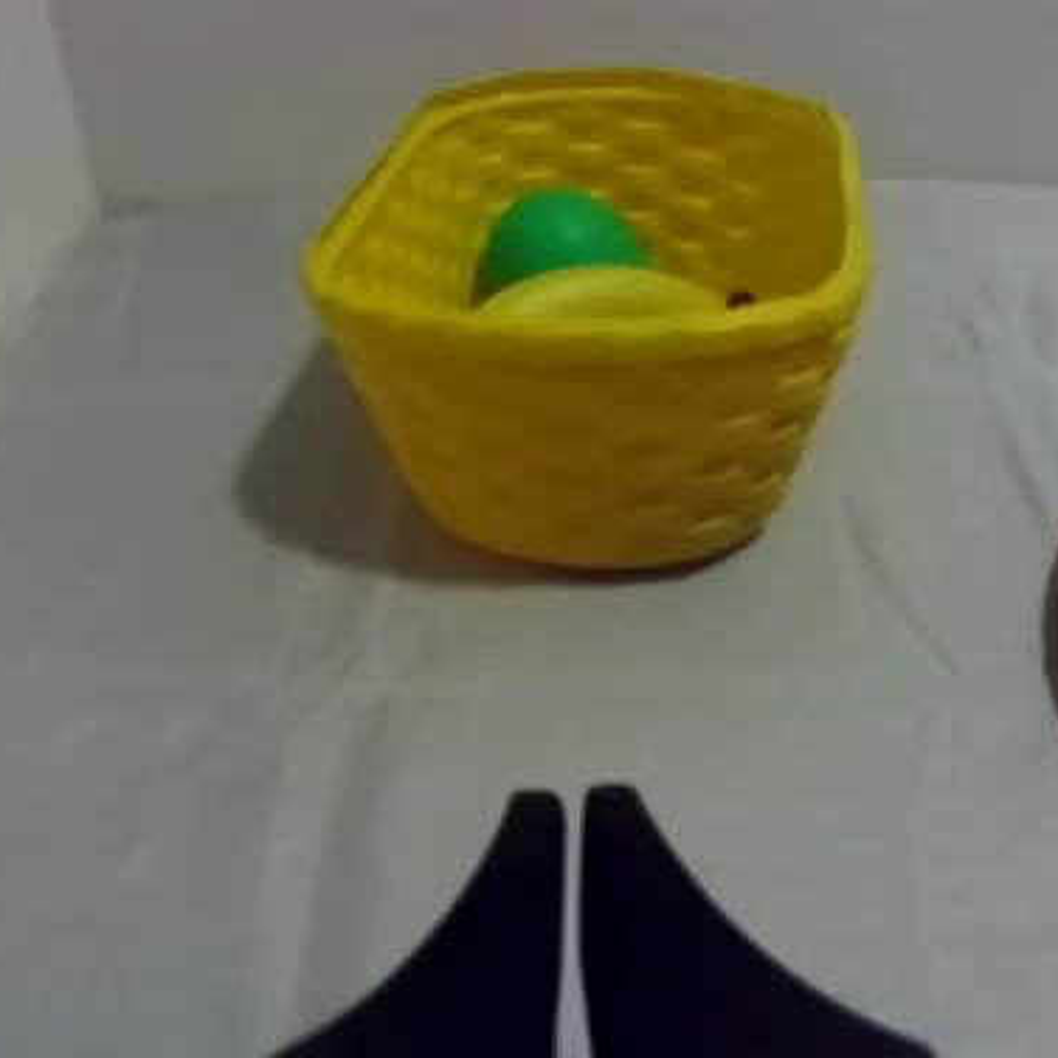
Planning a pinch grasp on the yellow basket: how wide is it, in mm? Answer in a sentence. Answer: It's about 162 millimetres across.
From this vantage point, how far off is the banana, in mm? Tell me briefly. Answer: Roughly 423 millimetres from the viewpoint.
